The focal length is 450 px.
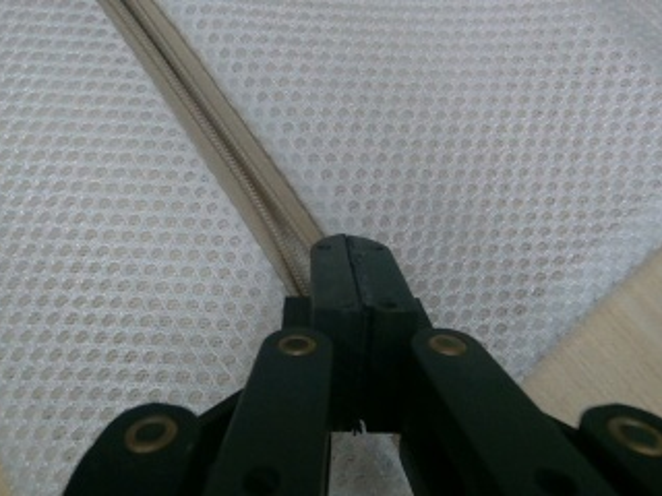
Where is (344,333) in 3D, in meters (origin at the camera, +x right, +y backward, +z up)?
(0.002, -0.079, -0.015)

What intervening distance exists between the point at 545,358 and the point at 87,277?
4.90 inches

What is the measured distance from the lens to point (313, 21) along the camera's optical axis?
0.463 feet

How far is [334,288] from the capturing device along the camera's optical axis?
8.4 centimetres

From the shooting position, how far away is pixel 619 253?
0.129m

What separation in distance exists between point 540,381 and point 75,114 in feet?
0.499

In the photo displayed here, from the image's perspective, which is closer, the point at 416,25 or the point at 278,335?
the point at 278,335

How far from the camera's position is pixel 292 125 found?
134 mm

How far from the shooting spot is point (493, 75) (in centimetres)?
14.2

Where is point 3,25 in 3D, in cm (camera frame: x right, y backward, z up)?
(-10.3, -13.4, 7.0)

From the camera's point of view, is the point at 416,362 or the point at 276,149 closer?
the point at 416,362

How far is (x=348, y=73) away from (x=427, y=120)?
0.028 m

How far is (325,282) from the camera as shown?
8.6 centimetres

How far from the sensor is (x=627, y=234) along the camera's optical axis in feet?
0.429

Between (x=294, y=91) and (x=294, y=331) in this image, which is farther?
(x=294, y=91)

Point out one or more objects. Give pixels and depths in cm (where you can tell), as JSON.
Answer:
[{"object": "zipper", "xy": [212, 133], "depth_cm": 13.2}, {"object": "mesh", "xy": [491, 125]}]

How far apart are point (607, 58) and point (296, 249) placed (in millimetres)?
118

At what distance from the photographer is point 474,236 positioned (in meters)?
0.131
